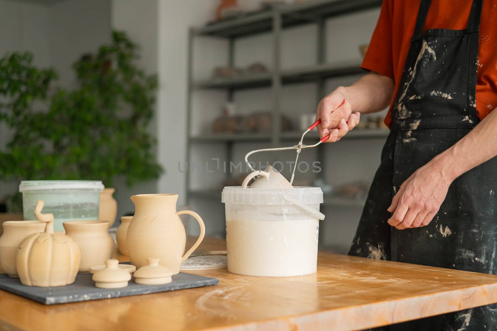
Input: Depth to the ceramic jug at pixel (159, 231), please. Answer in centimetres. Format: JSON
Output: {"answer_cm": 158.5}
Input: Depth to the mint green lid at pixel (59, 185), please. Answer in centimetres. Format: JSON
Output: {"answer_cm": 201.5}
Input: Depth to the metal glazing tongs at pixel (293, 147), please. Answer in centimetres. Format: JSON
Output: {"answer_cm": 186.4}
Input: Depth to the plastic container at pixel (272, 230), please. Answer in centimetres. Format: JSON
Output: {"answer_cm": 165.5}
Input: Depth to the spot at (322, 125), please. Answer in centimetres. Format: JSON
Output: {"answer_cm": 197.9}
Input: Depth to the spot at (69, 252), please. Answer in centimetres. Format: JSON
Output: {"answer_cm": 148.1}
